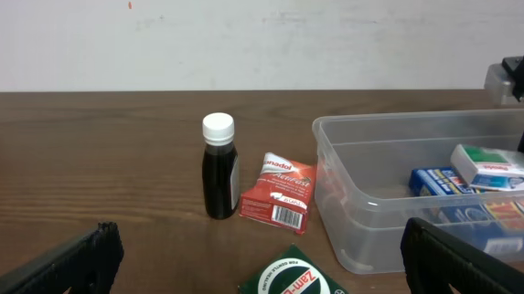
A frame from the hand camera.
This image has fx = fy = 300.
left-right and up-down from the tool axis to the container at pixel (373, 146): right: 126 millimeters / down: 80 millimeters
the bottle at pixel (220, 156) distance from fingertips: 191 millimeters
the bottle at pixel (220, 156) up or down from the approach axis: down
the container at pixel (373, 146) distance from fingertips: 251 millimeters
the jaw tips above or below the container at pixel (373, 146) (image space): below
